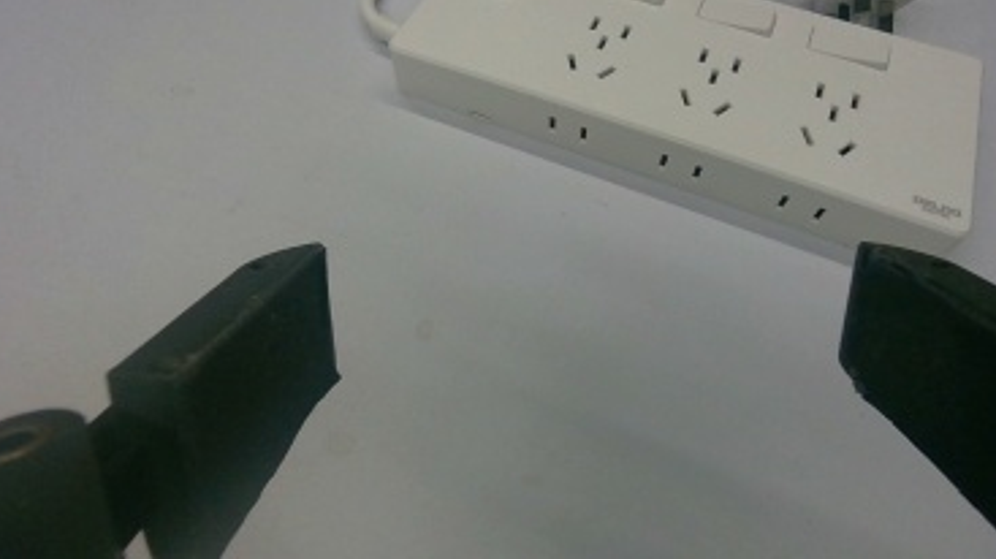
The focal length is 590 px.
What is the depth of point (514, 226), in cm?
21.4
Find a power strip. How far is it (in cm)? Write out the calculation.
Position in the image: (782, 109)
Edges: (415, 10), (973, 169)
Span in the image = √((973 − 415)² + (169 − 10)²) = 580 px
Actual span ≈ 21.0 cm
Depth = focal length × actual span ÷ span in the image = 590 × 21.0 ÷ 580 = 21.4 cm
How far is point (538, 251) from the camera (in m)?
0.209
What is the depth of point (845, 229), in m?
0.203
